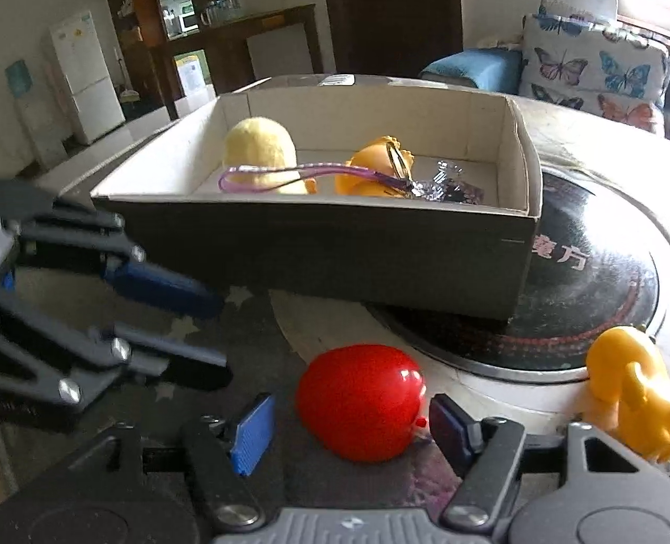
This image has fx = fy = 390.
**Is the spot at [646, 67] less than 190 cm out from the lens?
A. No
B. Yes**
B.

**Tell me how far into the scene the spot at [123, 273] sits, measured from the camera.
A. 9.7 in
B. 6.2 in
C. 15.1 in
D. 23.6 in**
B.

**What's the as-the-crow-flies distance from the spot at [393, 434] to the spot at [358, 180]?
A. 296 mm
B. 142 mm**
B.

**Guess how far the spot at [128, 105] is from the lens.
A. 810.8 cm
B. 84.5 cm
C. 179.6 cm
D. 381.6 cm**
D.

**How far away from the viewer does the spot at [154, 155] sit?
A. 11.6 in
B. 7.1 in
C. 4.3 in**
A.

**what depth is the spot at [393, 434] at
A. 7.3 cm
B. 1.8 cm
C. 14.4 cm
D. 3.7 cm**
C.

